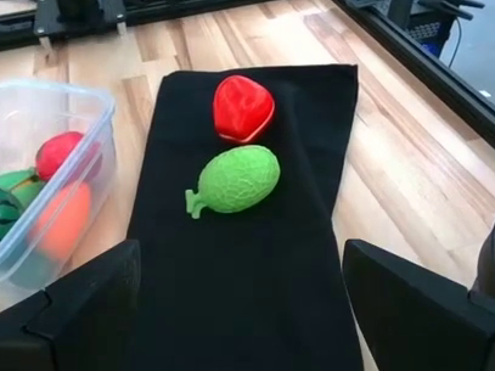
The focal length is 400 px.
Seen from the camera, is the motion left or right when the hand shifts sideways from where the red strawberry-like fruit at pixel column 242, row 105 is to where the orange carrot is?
left
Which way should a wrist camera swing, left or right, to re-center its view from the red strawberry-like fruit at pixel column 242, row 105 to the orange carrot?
left
